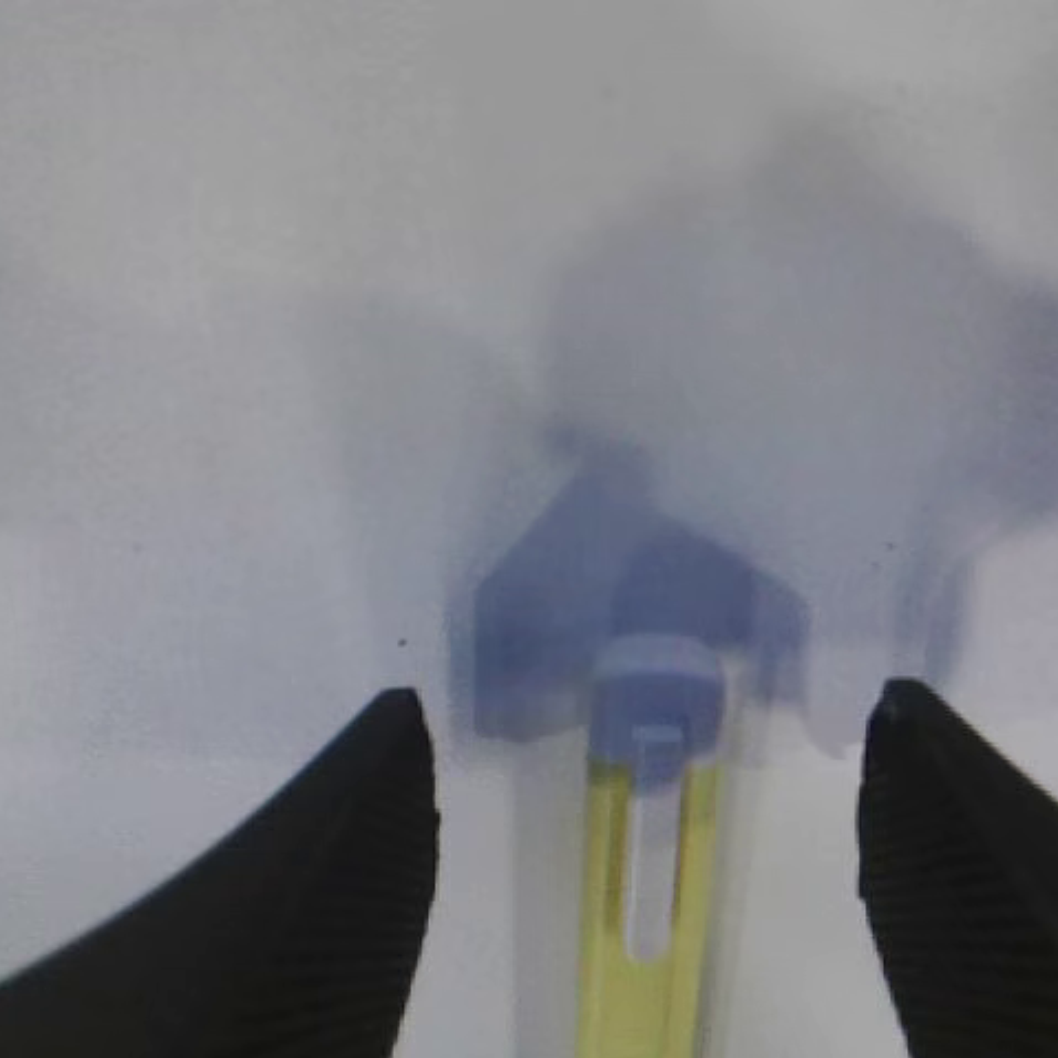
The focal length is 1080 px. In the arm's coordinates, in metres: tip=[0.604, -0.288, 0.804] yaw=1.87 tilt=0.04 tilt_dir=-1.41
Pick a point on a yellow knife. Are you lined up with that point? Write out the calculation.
Yellow knife: pixel (659, 906)
Where the gripper would land: (638, 715)
Gap right in the image ≈ 0.003 m
Gap up in the image ≈ -0.022 m
Image right, in the arm's axes = (cos(yaw), sin(yaw)) = (cos(1.87), sin(1.87)) = (-0.295, 0.956)
Image up, in the arm's axes = (-sin(yaw), cos(yaw)) = (-0.956, -0.295)
Move = gap right * image right + gap up * image up = 0.003 * (-0.295, 0.956) + (-0.022) * (-0.956, -0.295) = (0.020, 0.009) m
Goal = tip + move = (0.604, -0.288) + (0.020, 0.009) = (0.624, -0.279) m
Length of the move = sqrt(0.020^2 + 0.009^2) = 0.022 m
Lined up (within 0.02 m)? 0.022 >= 0.02, so no
